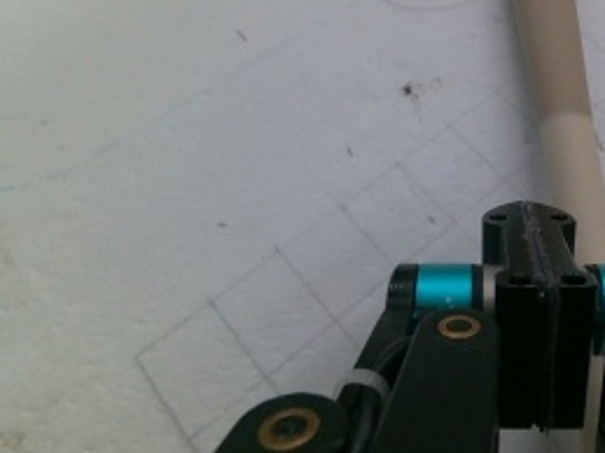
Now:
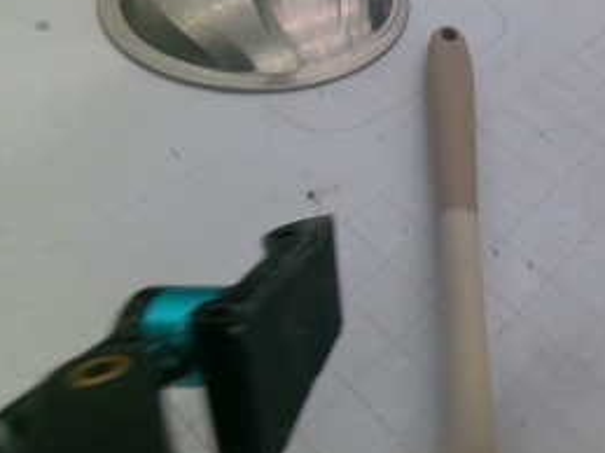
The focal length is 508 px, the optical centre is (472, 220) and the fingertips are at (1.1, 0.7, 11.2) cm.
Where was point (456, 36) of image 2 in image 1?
out of view
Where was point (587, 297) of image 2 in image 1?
out of view
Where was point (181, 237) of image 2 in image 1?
[251, 137]
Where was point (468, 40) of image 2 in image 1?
out of view
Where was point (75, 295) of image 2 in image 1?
[132, 205]
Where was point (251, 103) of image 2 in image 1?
out of view
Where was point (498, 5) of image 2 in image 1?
out of view
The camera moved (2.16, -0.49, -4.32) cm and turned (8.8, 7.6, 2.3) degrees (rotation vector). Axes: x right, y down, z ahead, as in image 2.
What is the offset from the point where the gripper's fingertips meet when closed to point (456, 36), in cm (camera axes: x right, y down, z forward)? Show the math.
In image 1: out of view, so can't triangulate
Depth by eye ≈ 25.4 cm
Right of the camera = (x - centre x) · depth / focal length = (456 - 472) · 25.4 / 508 = -0.8 cm
Down from the camera = (y - centre y) · depth / focal length = (36 - 220) · 25.4 / 508 = -9.2 cm
Offset = (right, down, depth) - fingertips = (-0.8, -9.2, 25.4) - (1.1, 0.7, 11.2) = (-1.9, -9.9, 14.2) cm
Would the fingertips close on that exact spot? no
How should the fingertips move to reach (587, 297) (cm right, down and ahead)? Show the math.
In image 1: out of view, so can't triangulate
Depth by eye ≈ 19.0 cm
Right of the camera = (x - centre x) · depth / focal length = (587 - 472) · 19.0 / 508 = 4.3 cm
Down from the camera = (y - centre y) · depth / focal length = (297 - 220) · 19.0 / 508 = 2.9 cm
Offset = (right, down, depth) - fingertips = (4.3, 2.9, 19.0) - (1.1, 0.7, 11.2) = (3.2, 2.2, 7.8) cm
Would the fingertips close on that exact spot? no
